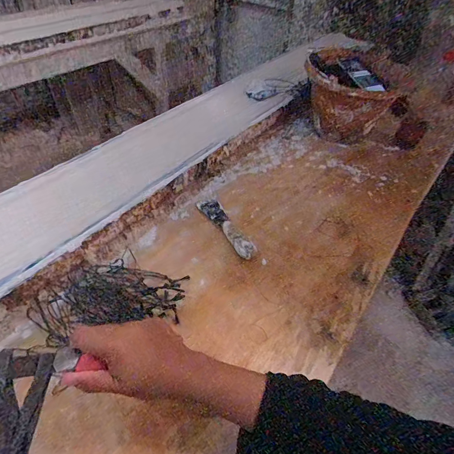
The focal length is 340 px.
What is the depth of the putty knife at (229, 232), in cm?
62.1
